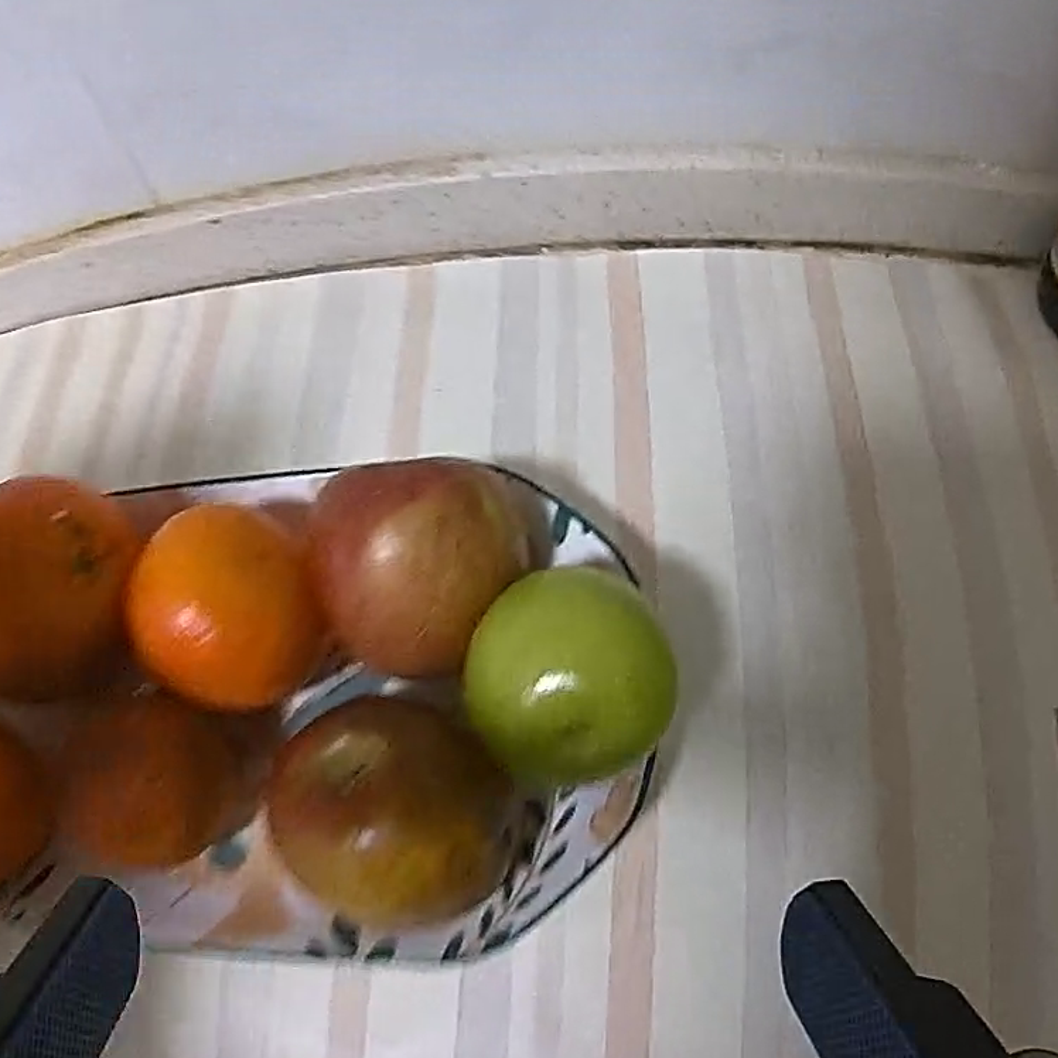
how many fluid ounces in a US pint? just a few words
16 fluid ounces
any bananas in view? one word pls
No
What's the camera's distance to the plate seen at <577, 863>? Use millimetres. Leave out the unit.
227
Tell me how wide the green apple seen at <570, 672> is. Use millimetres. Leave out the unit.
53
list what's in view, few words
Oranges, apples, patterned dish, striped surface, gripper fingers
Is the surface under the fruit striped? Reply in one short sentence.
Yes, it has pale stripes.
Looking at the red apple seen at <389, 814>, how wide is it? Use millimetres. Leave out the unit.
58
